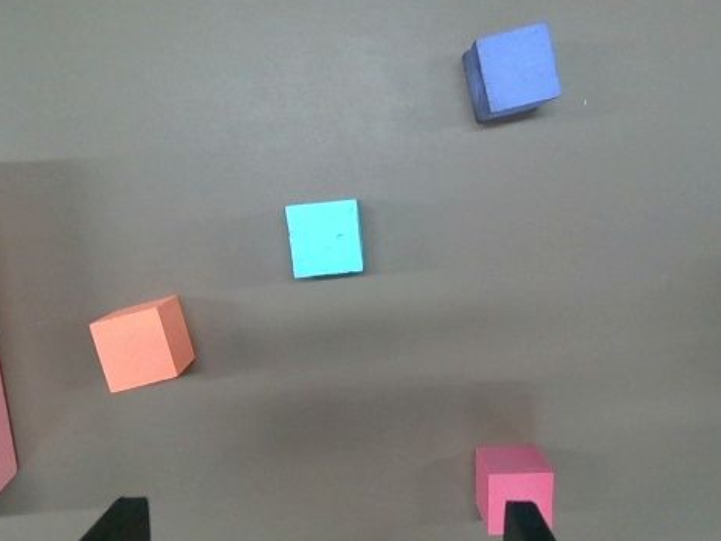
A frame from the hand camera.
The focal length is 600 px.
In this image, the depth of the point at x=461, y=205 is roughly 55 centimeters.
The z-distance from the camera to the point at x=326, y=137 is 54 centimeters.
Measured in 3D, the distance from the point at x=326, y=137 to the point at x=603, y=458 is 41 centimeters.
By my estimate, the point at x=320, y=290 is 56 centimeters from the camera.
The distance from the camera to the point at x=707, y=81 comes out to 54 centimeters.
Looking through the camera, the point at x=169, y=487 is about 58 centimeters away.
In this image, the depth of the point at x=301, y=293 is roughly 56 centimeters.
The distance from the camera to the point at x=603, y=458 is 58 centimeters.
